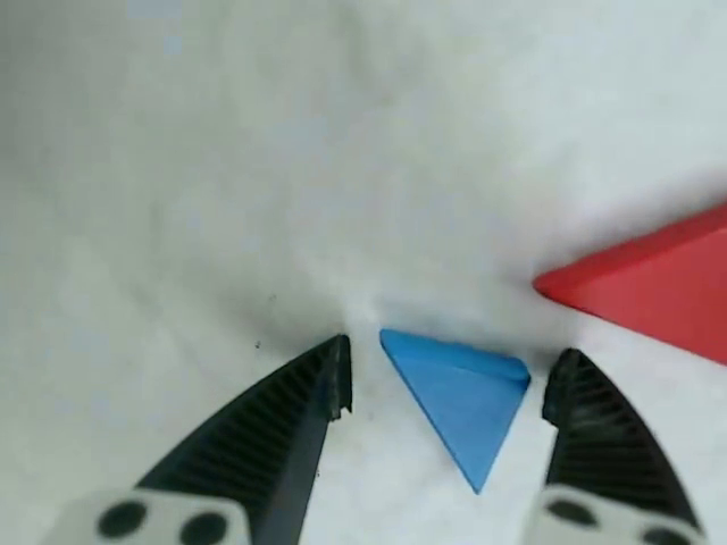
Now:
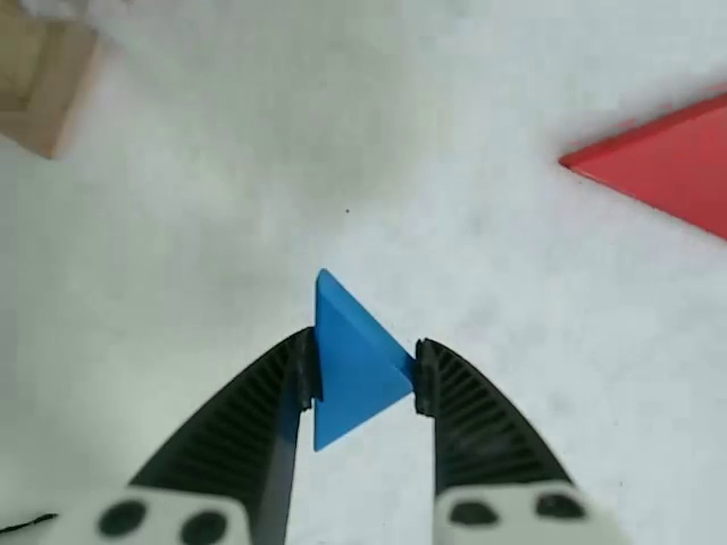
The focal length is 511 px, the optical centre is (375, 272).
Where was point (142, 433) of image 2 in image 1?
out of view
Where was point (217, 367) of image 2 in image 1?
hidden
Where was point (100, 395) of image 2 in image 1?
out of view
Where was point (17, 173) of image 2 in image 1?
out of view
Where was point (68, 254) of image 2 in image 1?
out of view
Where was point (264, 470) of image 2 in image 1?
on the gripper
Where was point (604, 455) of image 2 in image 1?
out of view
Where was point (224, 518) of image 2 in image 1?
on the gripper
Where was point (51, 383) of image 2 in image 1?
out of view
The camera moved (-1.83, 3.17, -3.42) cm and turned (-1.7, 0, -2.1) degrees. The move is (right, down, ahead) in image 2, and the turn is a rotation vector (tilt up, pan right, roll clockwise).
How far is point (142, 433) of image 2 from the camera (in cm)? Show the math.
In image 1: out of view, so can't triangulate
Depth by eye ≈ 20.8 cm
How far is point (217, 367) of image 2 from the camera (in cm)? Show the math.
In image 1: hidden, so can't triangulate
Depth by eye ≈ 18.7 cm
